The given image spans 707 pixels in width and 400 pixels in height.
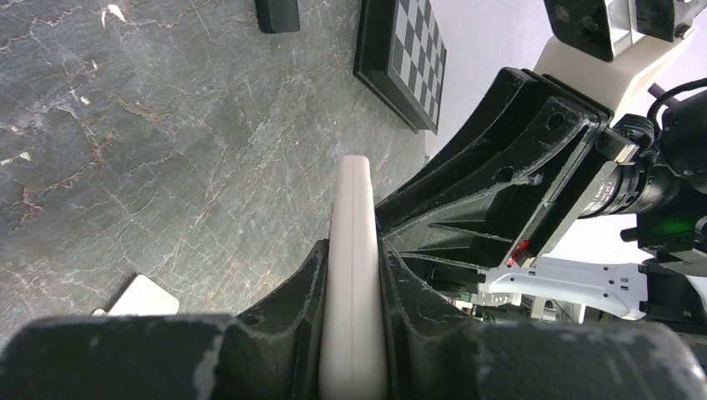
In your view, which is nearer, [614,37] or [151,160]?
[614,37]

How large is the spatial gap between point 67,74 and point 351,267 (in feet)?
0.452

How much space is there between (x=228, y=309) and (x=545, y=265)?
41.4 centimetres

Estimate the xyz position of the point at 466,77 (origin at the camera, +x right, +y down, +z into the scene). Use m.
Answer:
(0.208, -0.239, 0.696)

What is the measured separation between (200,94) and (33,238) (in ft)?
0.348

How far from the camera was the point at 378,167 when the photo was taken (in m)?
0.506

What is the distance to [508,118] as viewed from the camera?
0.191 m

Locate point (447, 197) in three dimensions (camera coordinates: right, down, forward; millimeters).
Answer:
(45, -2, 186)

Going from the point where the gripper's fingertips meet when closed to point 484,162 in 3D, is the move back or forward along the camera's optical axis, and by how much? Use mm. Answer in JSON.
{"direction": "forward", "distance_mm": 36}

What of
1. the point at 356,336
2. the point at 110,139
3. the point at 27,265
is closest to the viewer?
the point at 356,336

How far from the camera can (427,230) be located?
19.5cm

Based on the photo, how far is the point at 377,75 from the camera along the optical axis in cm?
39.2

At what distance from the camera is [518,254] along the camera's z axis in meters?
0.210

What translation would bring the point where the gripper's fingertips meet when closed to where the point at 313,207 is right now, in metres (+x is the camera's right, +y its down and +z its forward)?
(-0.042, -0.012, 0.194)

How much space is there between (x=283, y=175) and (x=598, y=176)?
0.212 m

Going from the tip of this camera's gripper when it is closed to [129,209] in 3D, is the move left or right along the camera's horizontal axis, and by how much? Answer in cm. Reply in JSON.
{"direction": "left", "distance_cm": 10.9}

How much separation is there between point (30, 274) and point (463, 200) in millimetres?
188

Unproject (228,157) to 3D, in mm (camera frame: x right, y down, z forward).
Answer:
(-84, -28, 230)

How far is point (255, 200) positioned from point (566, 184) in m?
0.197

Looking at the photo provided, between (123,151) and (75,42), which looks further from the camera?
(123,151)

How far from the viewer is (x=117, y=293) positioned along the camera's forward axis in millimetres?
172

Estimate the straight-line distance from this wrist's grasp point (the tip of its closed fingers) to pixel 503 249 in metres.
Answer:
0.100

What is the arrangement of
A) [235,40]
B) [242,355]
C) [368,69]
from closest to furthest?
1. [242,355]
2. [235,40]
3. [368,69]

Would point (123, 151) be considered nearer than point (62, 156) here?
No

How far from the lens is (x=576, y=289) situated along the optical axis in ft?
1.496

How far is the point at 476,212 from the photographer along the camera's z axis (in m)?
0.197

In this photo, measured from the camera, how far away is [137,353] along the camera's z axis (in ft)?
0.105
